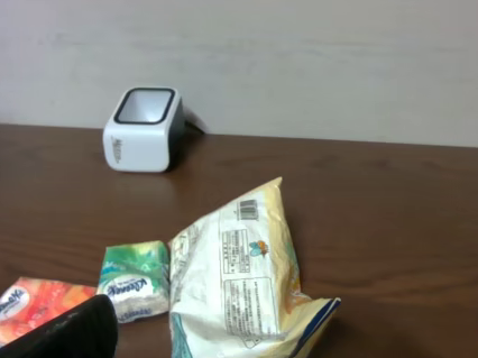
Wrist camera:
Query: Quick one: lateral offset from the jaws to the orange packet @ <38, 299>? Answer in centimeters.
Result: 19.2 centimeters to the left
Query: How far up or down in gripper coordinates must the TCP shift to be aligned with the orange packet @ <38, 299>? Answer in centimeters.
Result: 11.5 centimeters down
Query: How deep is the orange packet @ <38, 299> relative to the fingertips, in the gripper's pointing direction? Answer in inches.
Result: About 5.5 inches
